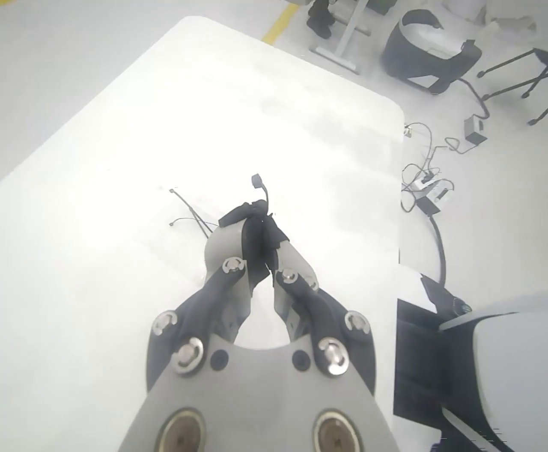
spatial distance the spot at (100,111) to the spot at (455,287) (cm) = 172.8
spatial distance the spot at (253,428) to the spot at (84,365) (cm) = 27.7
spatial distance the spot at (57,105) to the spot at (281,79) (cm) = 135.8
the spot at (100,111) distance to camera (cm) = 33.1
